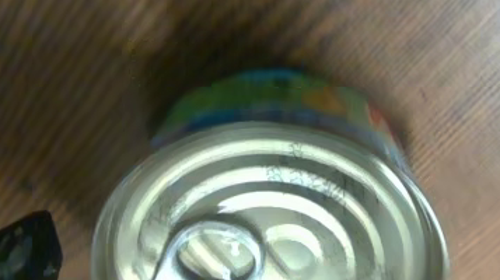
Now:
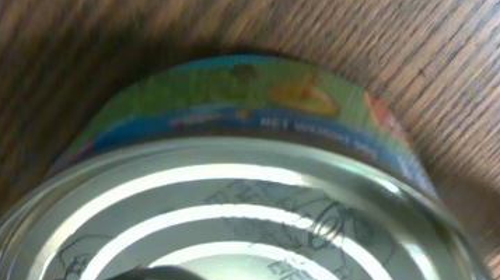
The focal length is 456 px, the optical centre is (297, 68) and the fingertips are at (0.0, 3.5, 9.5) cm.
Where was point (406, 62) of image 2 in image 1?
[411, 84]
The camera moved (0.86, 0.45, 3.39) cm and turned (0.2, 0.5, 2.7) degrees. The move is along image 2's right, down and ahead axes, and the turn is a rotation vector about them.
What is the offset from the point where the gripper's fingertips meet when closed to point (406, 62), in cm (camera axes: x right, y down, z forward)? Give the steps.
Match in image 1: (411, 84)
Lens distortion: small
With the camera's turn undone = (411, 84) rotated by (-0.2, -0.5, -2.7) degrees = (407, 80)
Shift in y = 80 - 62 = 18 px
Pixels from centre = 80 - 68 = 12 px
Depth = (focal length * move down - pixels from centre * move ahead) / shift = (456 * 0.45 - 12 * 3.39) / 18 = (205.2 - 40.68) / 18 = 164.52 / 18 = 9.1 cm
Right of the camera = (x - centre x) * depth / focal length = (406 - 297) * 9.1 / 456 = 2.2 cm
Down from the camera = (y - centre y) * depth / focal length = (62 - 68) * 9.1 / 456 = -0.1 cm
From the fingertips = (right, down, depth) - fingertips = (2.2, -0.1, 9.1) - (0.0, 3.5, 9.5) = (2.2, -3.6, -0.4) cm
Would closing now pinch that exact spot? no
